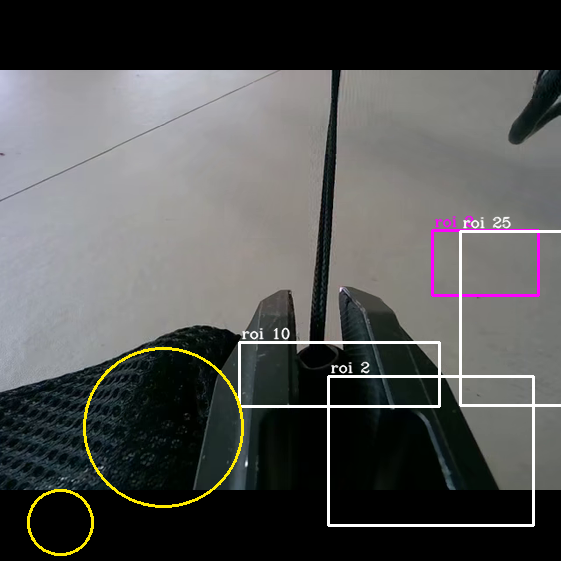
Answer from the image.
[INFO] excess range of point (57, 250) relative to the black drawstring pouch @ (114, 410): 0.100 m
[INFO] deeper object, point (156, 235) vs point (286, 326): point (156, 235)
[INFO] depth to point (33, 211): 0.213 m
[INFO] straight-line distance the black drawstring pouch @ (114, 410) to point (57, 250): 0.138 m
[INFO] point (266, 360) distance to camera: 0.064 m
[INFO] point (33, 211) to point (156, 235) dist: 0.088 m
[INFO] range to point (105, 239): 0.195 m
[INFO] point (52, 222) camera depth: 0.205 m
